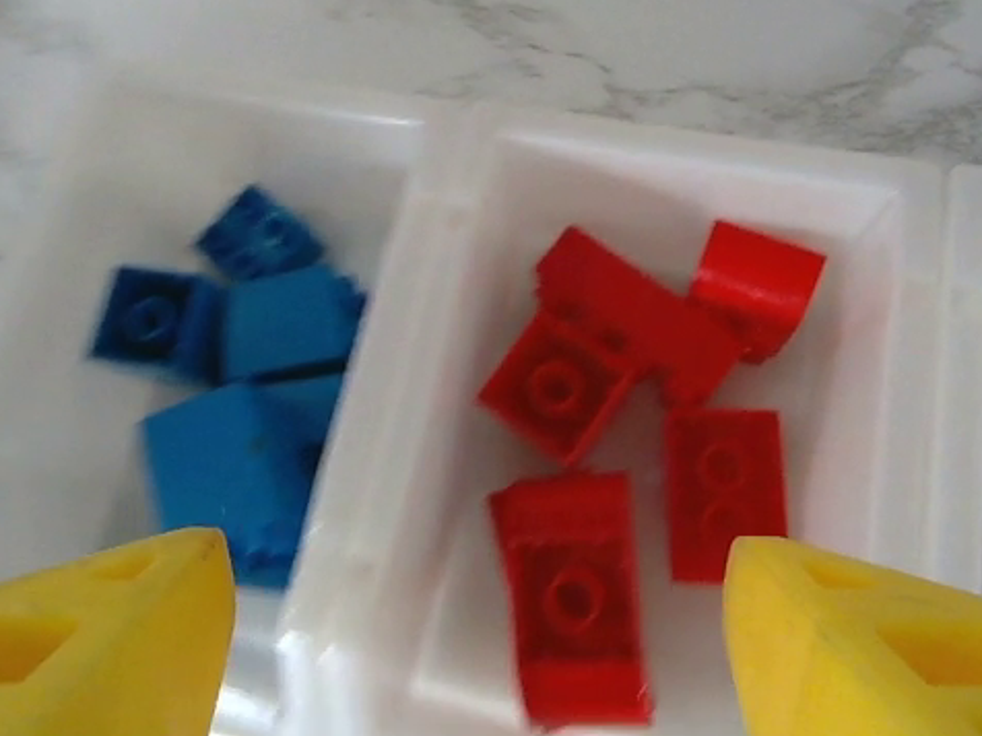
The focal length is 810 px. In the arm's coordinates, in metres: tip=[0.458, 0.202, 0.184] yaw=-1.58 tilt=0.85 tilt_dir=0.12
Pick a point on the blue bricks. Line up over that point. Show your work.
Blue bricks: at (238, 359)
Where the gripper would land: (554, 595)
Error right in the picture ~ -0.096 m
Error up in the picture ~ 0.068 m
Picture right, in the arm's axes = (cos(yaw), sin(yaw)) = (cos(-1.58), sin(-1.58)) = (-0.009, -1.000)
Picture up, in the arm's axes = (-sin(yaw), cos(yaw)) = (1.000, -0.009)
Move = error right * picture right + error up * picture up = -0.096 * (-0.009, -1.000) + 0.068 * (1.000, -0.009) = (0.069, 0.095) m
Target = tip + move = (0.458, 0.202) + (0.069, 0.095) = (0.527, 0.297) m
Distance to move = sqrt(0.069**2 + 0.095**2) = 0.117 m
Lined up before moving (within 0.02 m)? 0.117 >= 0.02, so no
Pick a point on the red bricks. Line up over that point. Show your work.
Red bricks: at (630, 359)
Where the gripper would land: (554, 595)
Error right in the picture ~ 0.023 m
Error up in the picture ~ 0.062 m
Picture right, in the arm's axes = (cos(yaw), sin(yaw)) = (cos(-1.58), sin(-1.58)) = (-0.009, -1.000)
Picture up, in the arm's axes = (-sin(yaw), cos(yaw)) = (1.000, -0.009)
Move = error right * picture right + error up * picture up = 0.023 * (-0.009, -1.000) + 0.062 * (1.000, -0.009) = (0.062, -0.024) m
Target = tip + move = (0.458, 0.202) + (0.062, -0.024) = (0.520, 0.178) m
Distance to move = sqrt(0.062**2 + (-0.024)**2) = 0.066 m
Lined up before moving (within 0.02 m)? 0.066 >= 0.02, so no
